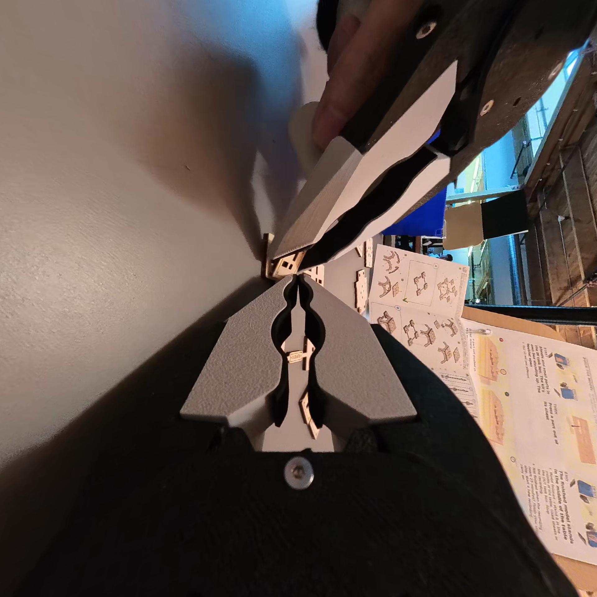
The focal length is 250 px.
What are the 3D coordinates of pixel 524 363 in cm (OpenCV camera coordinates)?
(36.0, 10.3, 39.8)

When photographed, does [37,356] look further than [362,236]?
No

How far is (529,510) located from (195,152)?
20.53 inches

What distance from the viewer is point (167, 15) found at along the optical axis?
8.8 cm

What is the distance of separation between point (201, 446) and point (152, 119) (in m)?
0.101

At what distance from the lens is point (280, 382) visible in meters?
0.072

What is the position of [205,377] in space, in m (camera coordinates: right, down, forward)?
(-0.027, 0.023, 0.073)

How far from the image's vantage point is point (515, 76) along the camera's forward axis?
0.102 meters

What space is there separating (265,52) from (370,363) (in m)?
0.174

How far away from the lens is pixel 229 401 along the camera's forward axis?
0.220ft

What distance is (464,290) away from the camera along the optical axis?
1.338 ft

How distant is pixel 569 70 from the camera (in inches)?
165.05

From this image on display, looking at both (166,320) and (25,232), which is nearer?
(25,232)

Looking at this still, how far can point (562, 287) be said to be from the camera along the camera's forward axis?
16.352 feet

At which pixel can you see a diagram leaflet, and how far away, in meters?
(420, 300), 0.396 meters

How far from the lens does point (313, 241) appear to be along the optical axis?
125mm

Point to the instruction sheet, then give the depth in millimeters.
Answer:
[529,429], 359 millimeters

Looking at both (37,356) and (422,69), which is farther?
(422,69)

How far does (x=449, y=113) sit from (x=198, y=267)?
0.447 feet
